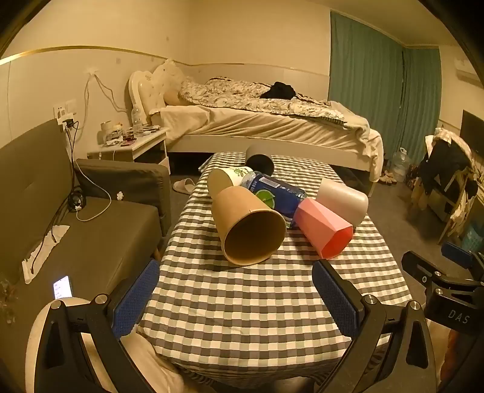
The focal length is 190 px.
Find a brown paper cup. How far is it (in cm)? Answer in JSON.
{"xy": [251, 229], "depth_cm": 28.9}
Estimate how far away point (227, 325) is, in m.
0.176
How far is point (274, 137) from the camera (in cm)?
126.9
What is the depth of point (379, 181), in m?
1.722
